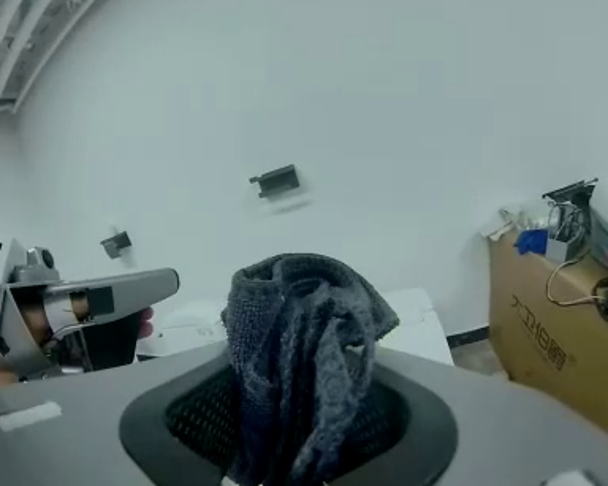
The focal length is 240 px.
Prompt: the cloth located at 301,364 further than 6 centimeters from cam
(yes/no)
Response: yes

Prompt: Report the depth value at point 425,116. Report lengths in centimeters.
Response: approximately 79.7 centimeters

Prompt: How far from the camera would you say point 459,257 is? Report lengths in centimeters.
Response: approximately 97.8 centimeters

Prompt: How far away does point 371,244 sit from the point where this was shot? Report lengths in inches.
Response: approximately 40.7 inches

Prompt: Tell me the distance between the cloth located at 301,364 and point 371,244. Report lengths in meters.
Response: approximately 0.998 meters

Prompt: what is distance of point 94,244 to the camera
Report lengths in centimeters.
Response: approximately 140.3 centimeters

